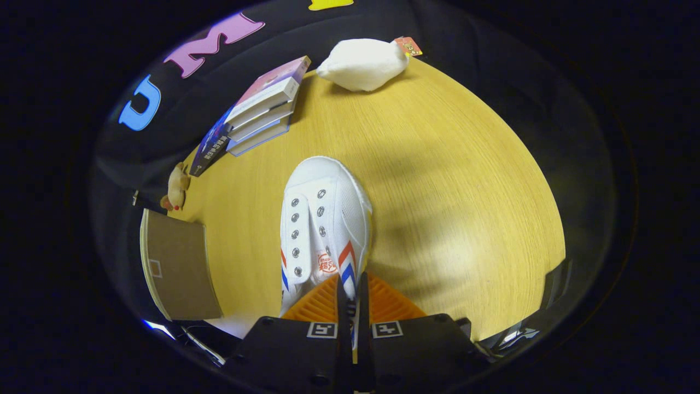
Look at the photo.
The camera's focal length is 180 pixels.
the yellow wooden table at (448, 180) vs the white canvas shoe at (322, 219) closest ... The white canvas shoe
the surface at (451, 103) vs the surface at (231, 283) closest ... The surface at (451, 103)
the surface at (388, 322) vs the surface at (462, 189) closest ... The surface at (388, 322)
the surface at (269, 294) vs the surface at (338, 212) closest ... The surface at (338, 212)
